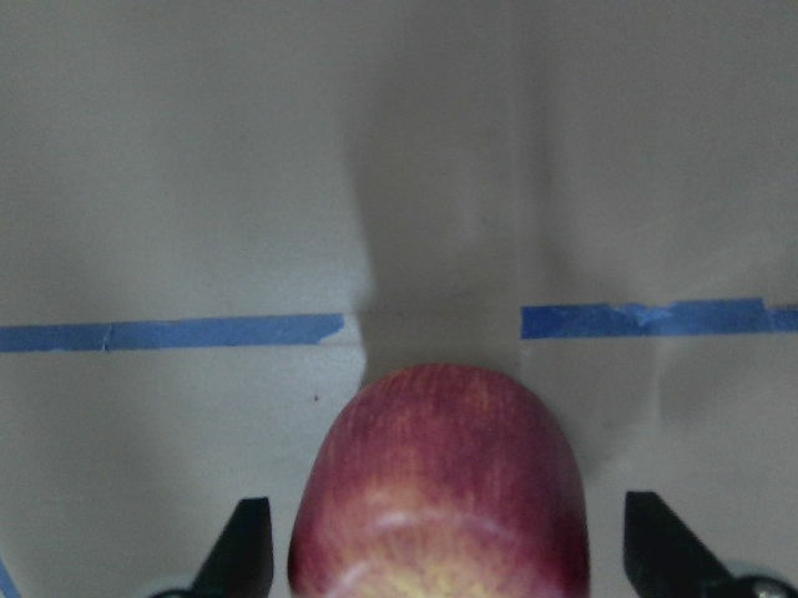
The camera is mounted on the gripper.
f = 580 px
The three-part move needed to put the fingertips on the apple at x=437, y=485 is 4 mm to the left, 22 mm up and 35 mm back.
